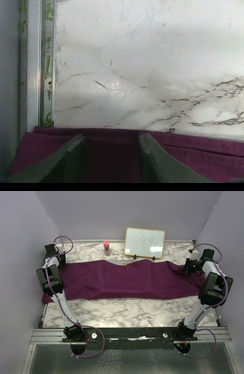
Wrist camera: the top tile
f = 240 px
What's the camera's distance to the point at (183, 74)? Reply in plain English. Along the camera's viewing axis, the point at (183, 74) is 0.148 m out.
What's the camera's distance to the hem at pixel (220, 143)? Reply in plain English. Along the camera's viewing axis, the hem at pixel (220, 143) is 0.143 m out.
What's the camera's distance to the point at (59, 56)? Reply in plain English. Along the camera's viewing axis, the point at (59, 56) is 0.155 m out.
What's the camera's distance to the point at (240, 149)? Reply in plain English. Along the camera's viewing axis, the point at (240, 149) is 0.141 m out.
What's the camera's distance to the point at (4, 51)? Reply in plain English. Along the camera's viewing axis, the point at (4, 51) is 0.167 m out.
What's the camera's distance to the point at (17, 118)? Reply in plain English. Along the camera's viewing axis, the point at (17, 118) is 0.193 m out.
